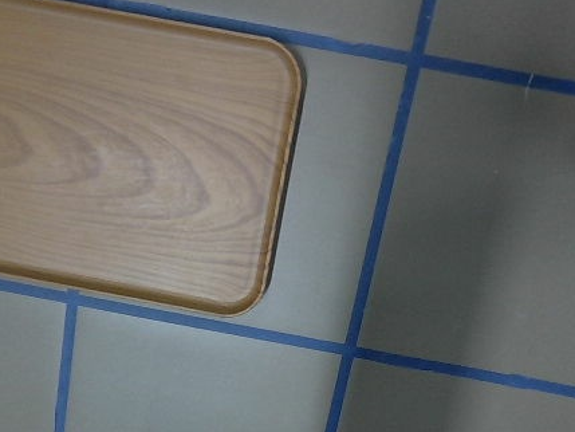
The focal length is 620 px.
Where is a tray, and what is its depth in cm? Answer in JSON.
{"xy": [98, 149], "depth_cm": 49.5}
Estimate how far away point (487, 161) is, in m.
0.482
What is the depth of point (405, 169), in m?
0.487
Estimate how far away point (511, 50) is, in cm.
46.1
